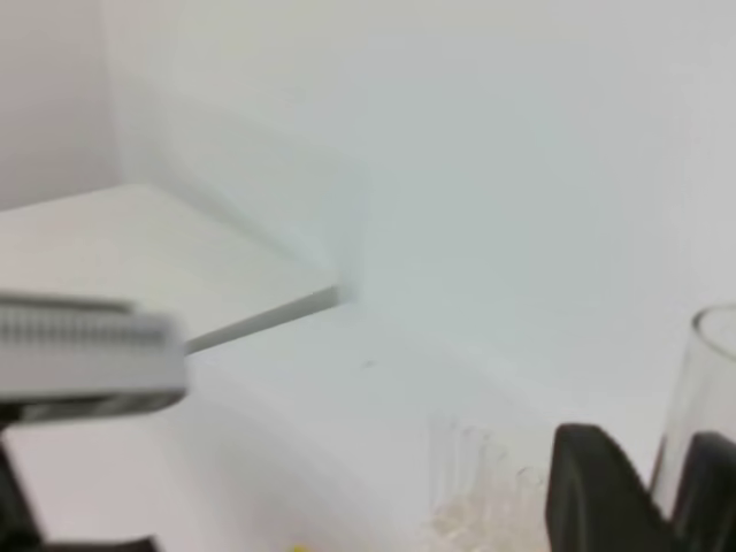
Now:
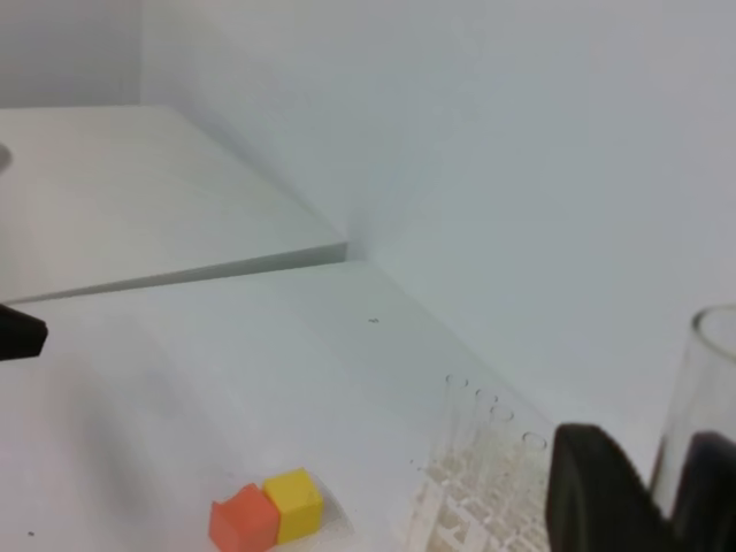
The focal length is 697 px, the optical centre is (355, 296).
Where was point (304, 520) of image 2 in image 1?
out of view
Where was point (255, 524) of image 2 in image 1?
out of view
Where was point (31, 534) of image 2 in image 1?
out of view
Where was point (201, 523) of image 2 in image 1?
out of view
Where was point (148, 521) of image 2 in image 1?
out of view
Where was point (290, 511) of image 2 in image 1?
out of view
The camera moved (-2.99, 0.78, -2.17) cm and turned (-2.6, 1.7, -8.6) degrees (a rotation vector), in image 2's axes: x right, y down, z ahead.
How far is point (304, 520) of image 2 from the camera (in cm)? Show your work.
Same point in image 1: out of view, so can't triangulate
Estimated depth ≈ 40.7 cm
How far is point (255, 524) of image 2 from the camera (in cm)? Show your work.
Same point in image 1: out of view, so can't triangulate
Estimated depth ≈ 37.9 cm
